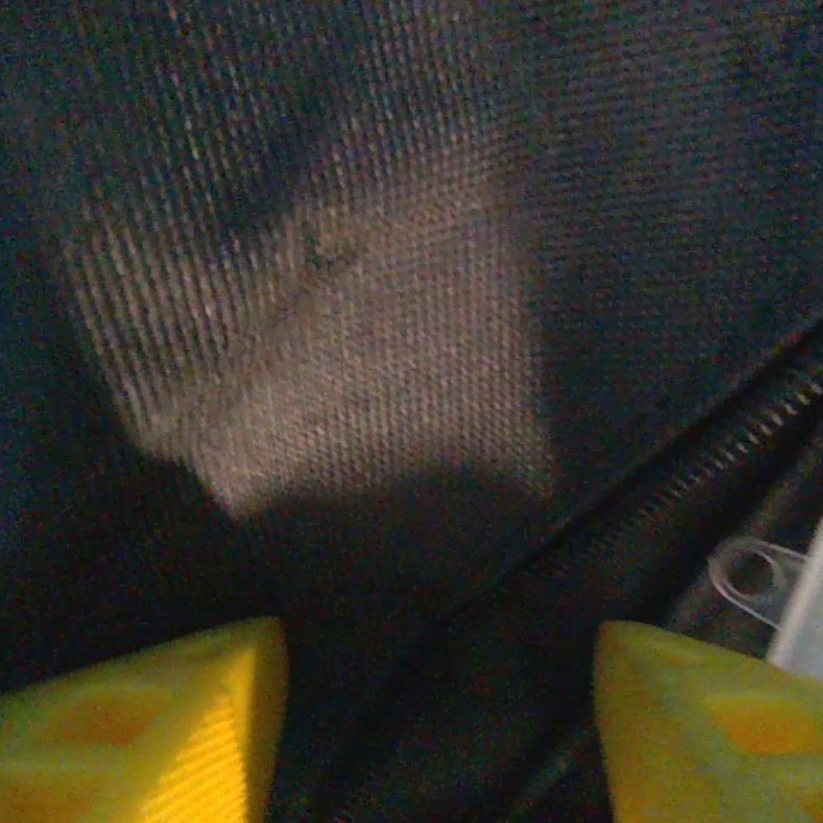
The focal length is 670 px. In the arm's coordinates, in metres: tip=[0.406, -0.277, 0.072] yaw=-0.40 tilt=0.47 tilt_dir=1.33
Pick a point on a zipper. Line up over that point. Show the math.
Zipper: at (820, 364)
Spot straight below the gripper: (443, 637)
Error right in the image ≈ 0.050 m
Error up in the image ≈ 0.040 m
Image right, in the arm's axes = (cos(yaw), sin(yaw)) = (cos(-0.40), sin(-0.40)) = (0.921, -0.389)
Image up, in the arm's axes = (-sin(yaw), cos(yaw)) = (0.389, 0.921)
Move = error right * image right + error up * image up = 0.050 * (0.921, -0.389) + 0.040 * (0.389, 0.921) = (0.062, 0.017) m
Goal = tip + move = (0.406, -0.277) + (0.062, 0.017) = (0.468, -0.260) m
Distance to move = sqrt(0.062^2 + 0.017^2) = 0.064 m
Lined up before the move (within 0.02 m)? 0.064 >= 0.02, so no
